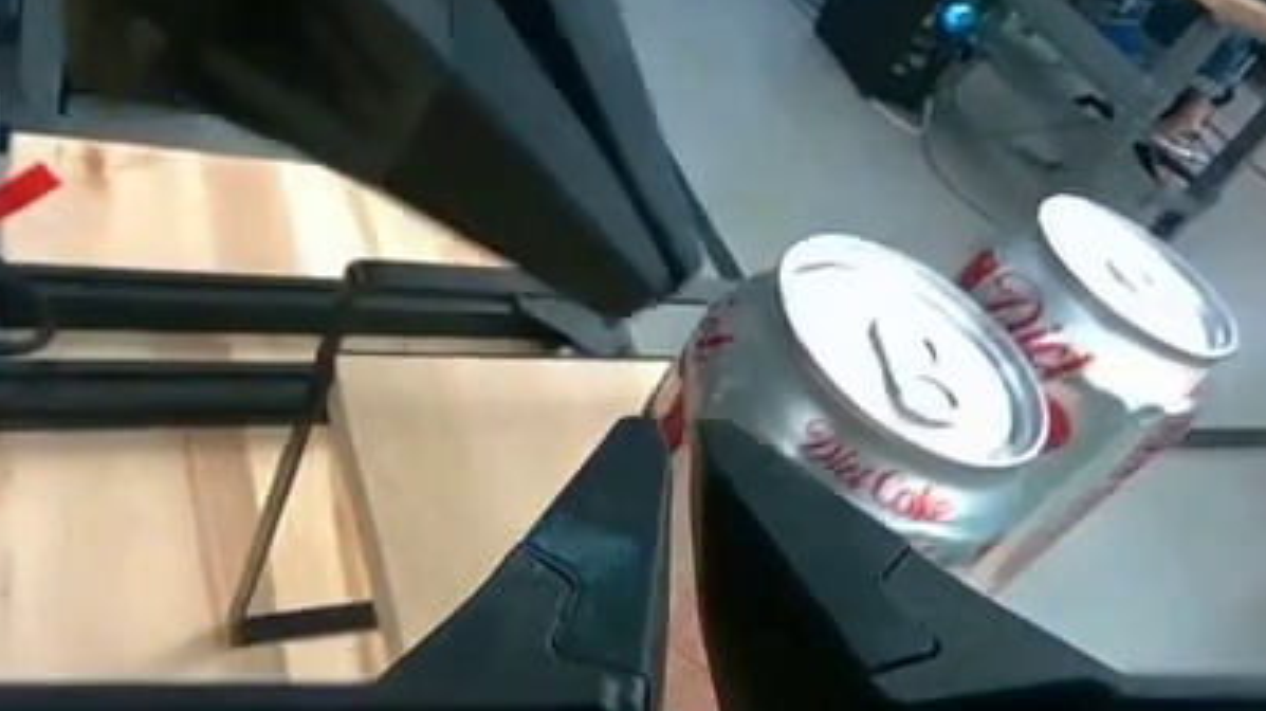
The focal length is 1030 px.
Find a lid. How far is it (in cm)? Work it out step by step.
Location: (918, 363)
Edge pixels: (802, 242), (1020, 460)
Size in pixels = √((1020 − 802)² + (460 − 242)²) = 308 px
True size ≈ 5.3 cm
Distance from the camera = focal length × true size ÷ size in pixels = 1030 × 5.3 ÷ 308 = 17.7 cm
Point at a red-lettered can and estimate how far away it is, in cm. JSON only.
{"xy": [1108, 309], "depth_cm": 22.9}
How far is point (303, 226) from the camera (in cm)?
54.3
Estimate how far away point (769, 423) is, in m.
0.170
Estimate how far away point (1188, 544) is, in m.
2.173
